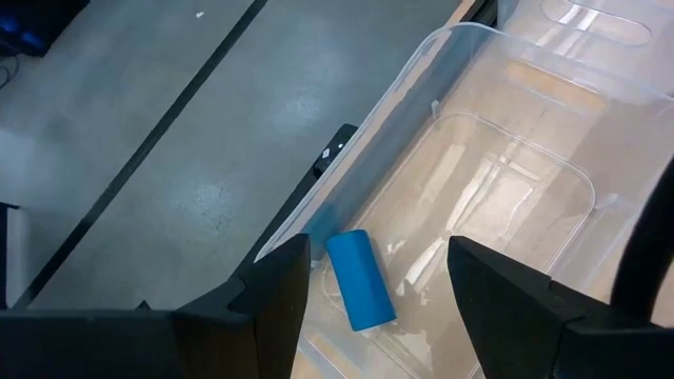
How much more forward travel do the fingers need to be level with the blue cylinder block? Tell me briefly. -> 3.5 inches from the fingertips.
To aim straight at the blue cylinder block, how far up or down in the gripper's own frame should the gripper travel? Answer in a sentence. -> Go 2.7 inches down.
